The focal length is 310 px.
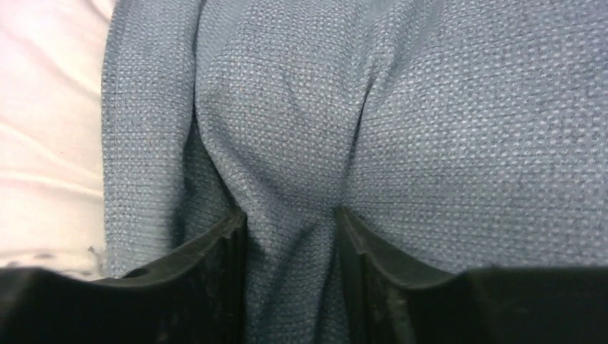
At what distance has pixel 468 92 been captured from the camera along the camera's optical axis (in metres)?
0.111

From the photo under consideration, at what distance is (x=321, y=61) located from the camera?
13.4 cm

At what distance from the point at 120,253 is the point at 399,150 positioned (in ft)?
0.384

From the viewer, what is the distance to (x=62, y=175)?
0.156m

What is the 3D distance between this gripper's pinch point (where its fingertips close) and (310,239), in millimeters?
19

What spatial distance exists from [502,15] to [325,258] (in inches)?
4.53

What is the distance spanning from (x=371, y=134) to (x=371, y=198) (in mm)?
26

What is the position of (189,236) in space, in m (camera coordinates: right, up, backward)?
(-0.050, -0.027, -0.133)

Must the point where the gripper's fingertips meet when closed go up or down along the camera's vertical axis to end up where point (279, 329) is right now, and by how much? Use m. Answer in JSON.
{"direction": "down", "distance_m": 0.042}

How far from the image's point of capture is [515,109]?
0.341 ft

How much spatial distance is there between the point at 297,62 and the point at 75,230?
133mm

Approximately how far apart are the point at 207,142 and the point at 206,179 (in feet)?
0.057

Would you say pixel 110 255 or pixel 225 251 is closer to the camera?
pixel 225 251

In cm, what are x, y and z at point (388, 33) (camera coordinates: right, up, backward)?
(3.4, 5.8, -12.7)

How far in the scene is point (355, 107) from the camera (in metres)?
0.129

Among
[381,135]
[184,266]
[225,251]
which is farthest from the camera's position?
[381,135]

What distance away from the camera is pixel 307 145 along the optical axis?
13.1cm

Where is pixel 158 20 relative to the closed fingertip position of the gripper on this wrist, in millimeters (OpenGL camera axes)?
(-68, 95, -3)

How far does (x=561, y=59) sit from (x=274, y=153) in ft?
0.350

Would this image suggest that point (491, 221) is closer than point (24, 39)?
Yes

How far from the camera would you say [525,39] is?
0.354ft

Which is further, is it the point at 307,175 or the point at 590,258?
the point at 307,175

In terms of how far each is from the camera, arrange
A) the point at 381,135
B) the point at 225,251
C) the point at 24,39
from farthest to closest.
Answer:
the point at 24,39
the point at 381,135
the point at 225,251

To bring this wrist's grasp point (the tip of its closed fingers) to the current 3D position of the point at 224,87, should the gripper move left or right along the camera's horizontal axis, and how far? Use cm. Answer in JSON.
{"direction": "left", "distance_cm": 3.0}

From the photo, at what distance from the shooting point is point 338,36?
5.39 inches

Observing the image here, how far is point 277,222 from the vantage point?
0.414 ft

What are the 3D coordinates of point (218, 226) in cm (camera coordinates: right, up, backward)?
(-3.3, -1.9, -11.6)
